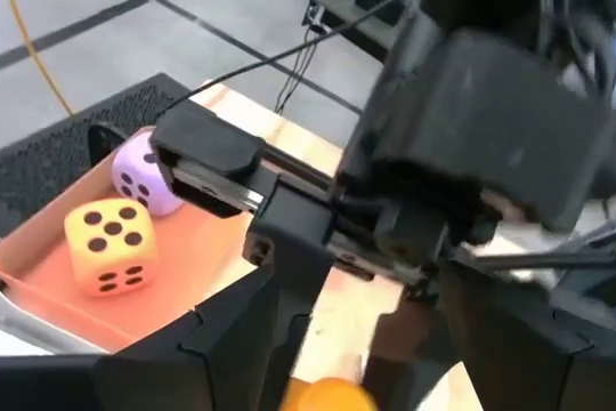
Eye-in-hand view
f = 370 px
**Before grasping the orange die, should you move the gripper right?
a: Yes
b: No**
b

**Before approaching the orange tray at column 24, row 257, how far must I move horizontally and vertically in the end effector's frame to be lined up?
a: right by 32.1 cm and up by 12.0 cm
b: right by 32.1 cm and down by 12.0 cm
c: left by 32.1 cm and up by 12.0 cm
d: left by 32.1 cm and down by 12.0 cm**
d

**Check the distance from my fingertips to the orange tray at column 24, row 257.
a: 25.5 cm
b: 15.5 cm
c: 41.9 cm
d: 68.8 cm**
c

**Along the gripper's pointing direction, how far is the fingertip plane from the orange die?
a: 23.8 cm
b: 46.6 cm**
a

